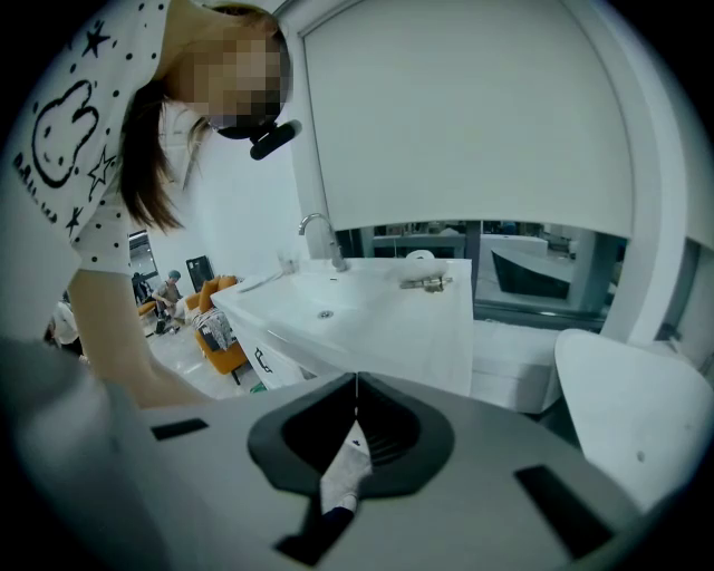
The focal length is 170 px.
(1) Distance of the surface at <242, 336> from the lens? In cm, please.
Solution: I'd say 64 centimetres.
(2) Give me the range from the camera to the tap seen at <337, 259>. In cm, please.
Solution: The depth is 65 centimetres.
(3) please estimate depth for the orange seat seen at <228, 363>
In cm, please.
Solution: Estimated at 95 centimetres.
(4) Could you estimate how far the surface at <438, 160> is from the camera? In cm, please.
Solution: Somewhere near 52 centimetres.
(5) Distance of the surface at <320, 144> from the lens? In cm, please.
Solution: About 74 centimetres.
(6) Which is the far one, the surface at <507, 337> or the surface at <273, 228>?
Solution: That would be the surface at <273, 228>.
